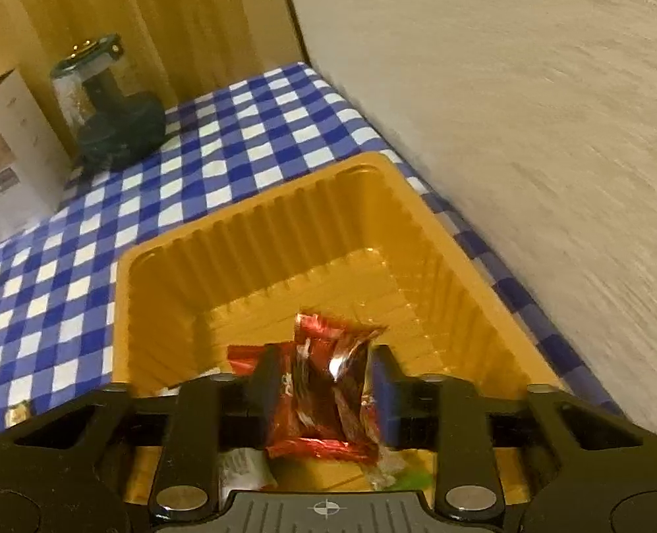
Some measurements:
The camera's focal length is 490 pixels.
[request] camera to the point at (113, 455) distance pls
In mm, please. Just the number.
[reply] 70
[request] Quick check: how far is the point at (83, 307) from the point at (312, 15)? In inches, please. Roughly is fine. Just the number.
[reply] 18
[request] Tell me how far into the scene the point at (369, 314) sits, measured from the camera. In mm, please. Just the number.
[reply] 335
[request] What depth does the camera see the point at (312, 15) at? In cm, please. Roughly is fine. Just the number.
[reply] 57
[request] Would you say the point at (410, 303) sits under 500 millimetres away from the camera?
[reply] Yes
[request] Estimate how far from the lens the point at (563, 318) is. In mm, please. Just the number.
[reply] 278
